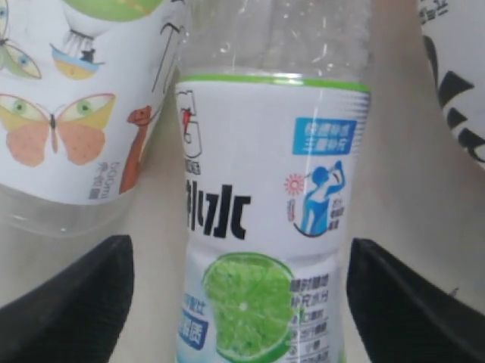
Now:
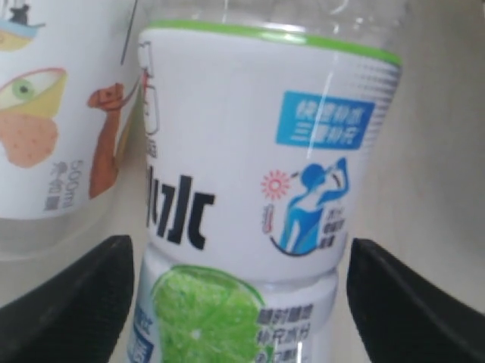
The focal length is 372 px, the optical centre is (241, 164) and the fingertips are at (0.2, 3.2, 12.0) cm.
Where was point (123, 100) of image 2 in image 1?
[150, 119]
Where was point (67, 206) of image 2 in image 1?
[104, 198]
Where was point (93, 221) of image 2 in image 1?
[118, 213]
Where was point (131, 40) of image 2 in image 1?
[160, 75]
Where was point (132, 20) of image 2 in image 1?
[162, 61]
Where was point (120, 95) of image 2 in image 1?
[148, 115]
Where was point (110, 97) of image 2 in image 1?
[142, 116]
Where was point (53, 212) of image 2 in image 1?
[94, 201]
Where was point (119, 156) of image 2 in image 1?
[142, 162]
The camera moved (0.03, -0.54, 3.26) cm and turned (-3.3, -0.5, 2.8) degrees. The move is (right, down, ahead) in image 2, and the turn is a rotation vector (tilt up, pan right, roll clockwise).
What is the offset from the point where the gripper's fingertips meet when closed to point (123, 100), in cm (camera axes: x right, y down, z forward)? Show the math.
Match in image 1: (150, 119)
Lens distortion: small
Corrected for the turn = (150, 119) rotated by (3.3, 0.5, -2.8) degrees = (150, 102)
Shift in x = 150 - 123 = 27 px
Pixels from centre = 150 - 241 = -91 px
Depth = (focal length * move right - pixels from centre * move ahead) / shift = (372 * 0.03 - (-91) * 3.26) / 27 = (11.16 - (-296.66)) / 27 = 307.82 / 27 = 11.4 cm
Right of the camera = (x - centre x) * depth / focal length = (123 - 241) * 11.4 / 372 = -3.6 cm
Down from the camera = (y - centre y) * depth / focal length = (100 - 164) * 11.4 / 372 = -2.0 cm
Offset = (right, down, depth) - fingertips = (-3.6, -2.0, 11.4) - (0.2, 3.2, 12.0) = (-3.8, -5.2, -0.6) cm
If I closed now, would that point be between the fingertips? no
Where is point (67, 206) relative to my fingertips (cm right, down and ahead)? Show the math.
Match in image 1: (104, 198)
Lens distortion: small
Corrected for the turn = (104, 198) rotated by (3.3, 0.5, -2.8) degrees = (110, 183)
Shift in x = 110 - 67 = 43 px
Pixels from centre = 110 - 241 = -131 px
Depth = (focal length * move right - pixels from centre * move ahead) / shift = (372 * 0.03 - (-131) * 3.26) / 43 = (11.16 - (-427.06)) / 43 = 438.22 / 43 = 10.2 cm
Right of the camera = (x - centre x) * depth / focal length = (67 - 241) * 10.2 / 372 = -4.8 cm
Down from the camera = (y - centre y) * depth / focal length = (206 - 164) * 10.2 / 372 = 1.2 cm
Offset = (right, down, depth) - fingertips = (-4.8, 1.2, 10.2) - (0.2, 3.2, 12.0) = (-5.0, -2.0, -1.8) cm
If I closed now, would that point be between the fingertips? no
